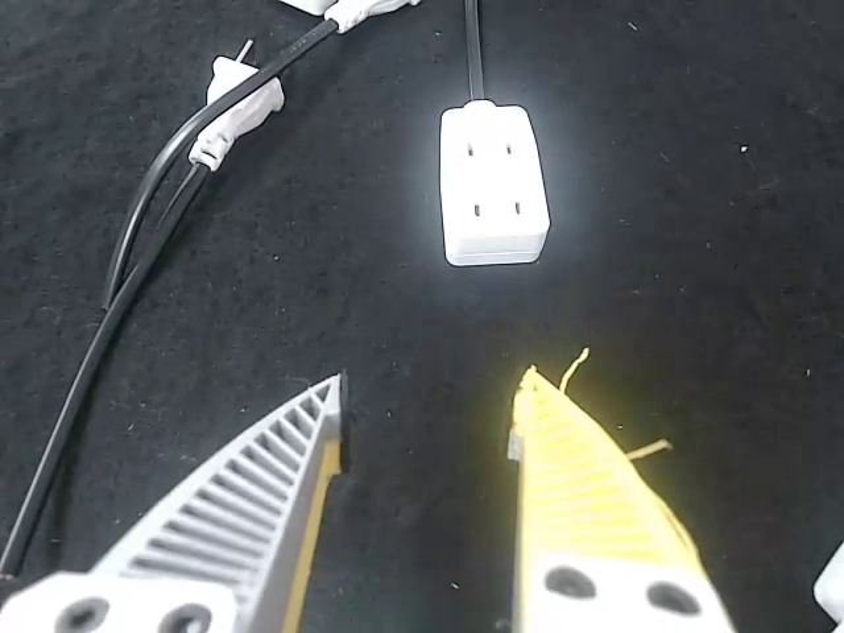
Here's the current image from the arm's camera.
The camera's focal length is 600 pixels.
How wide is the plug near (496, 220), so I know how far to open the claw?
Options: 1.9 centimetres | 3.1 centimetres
3.1 centimetres
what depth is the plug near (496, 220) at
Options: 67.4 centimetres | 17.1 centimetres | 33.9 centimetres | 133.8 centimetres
17.1 centimetres
